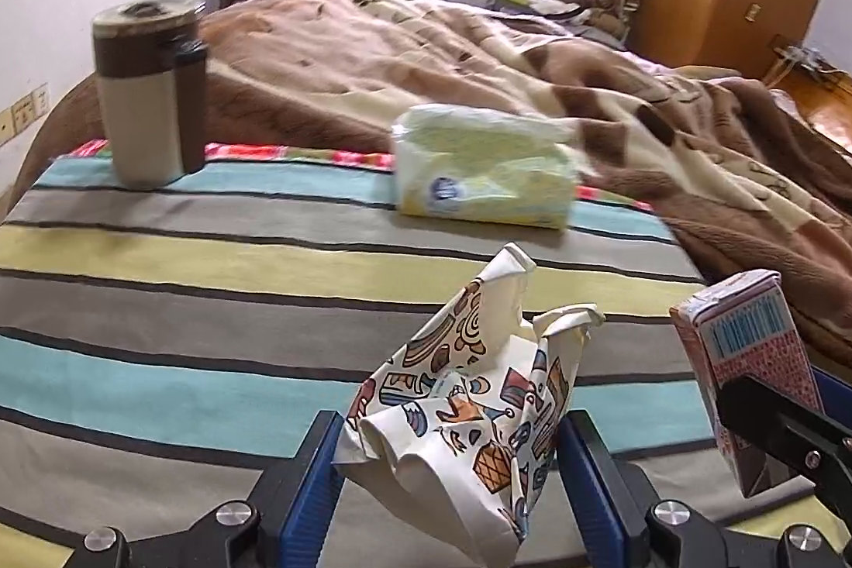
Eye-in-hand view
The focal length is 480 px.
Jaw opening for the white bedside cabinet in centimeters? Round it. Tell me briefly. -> I'd need a view that shows the white bedside cabinet, and this one doesn't.
